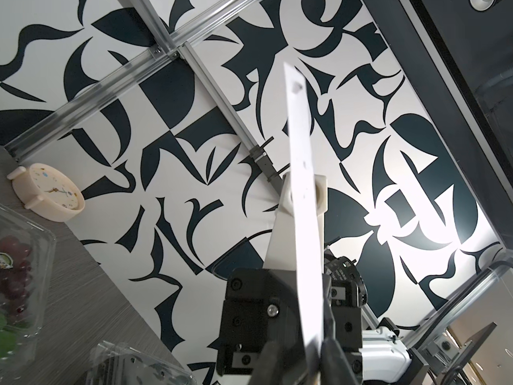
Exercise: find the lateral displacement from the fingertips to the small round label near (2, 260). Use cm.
36.1 centimetres left
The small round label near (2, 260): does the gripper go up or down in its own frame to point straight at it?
down
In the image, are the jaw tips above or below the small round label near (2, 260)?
below
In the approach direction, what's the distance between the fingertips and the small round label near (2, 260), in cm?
roughly 20.0 centimetres
